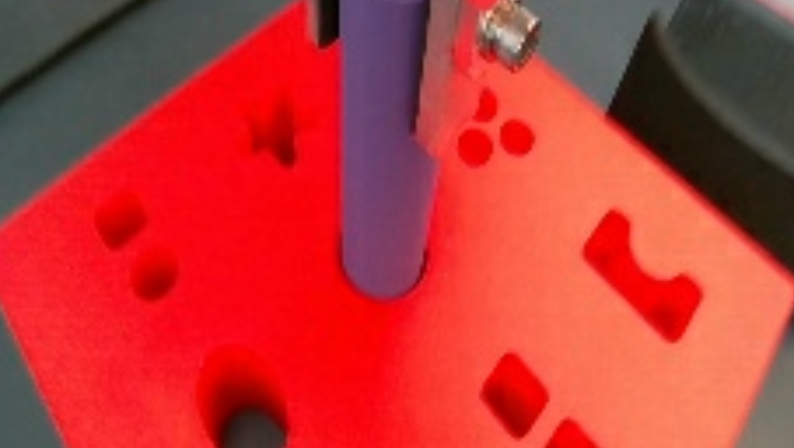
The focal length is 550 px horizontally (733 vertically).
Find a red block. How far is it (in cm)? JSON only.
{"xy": [547, 421], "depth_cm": 18.7}
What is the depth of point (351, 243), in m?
0.19
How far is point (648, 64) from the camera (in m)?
0.26
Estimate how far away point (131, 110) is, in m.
0.31
